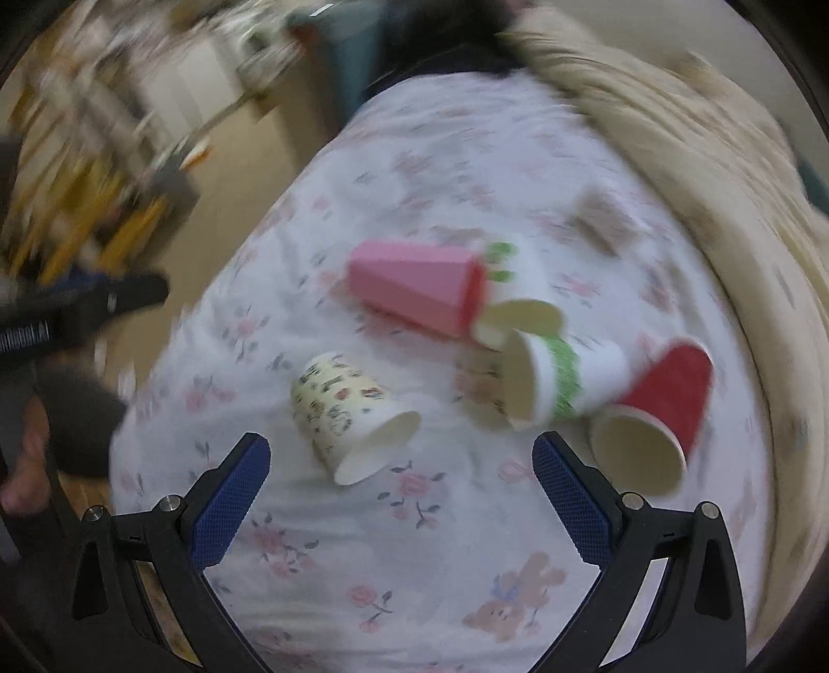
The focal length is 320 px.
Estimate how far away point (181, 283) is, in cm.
98.3
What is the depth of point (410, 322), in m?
0.270
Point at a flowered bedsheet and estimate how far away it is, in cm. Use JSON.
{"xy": [322, 580], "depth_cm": 18.3}
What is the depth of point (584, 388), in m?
0.181
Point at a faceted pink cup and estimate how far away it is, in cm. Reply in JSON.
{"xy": [420, 293], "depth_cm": 22.4}
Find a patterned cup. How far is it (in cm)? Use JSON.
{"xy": [347, 414], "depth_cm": 17.9}
